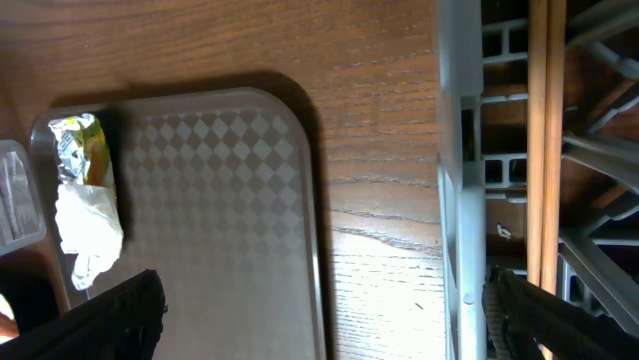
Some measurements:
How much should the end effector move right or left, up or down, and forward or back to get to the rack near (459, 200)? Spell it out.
Right by five centimetres / up by two centimetres / forward by two centimetres.
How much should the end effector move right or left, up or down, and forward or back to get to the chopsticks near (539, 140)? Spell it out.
Right by eleven centimetres / up by two centimetres / forward by eight centimetres.
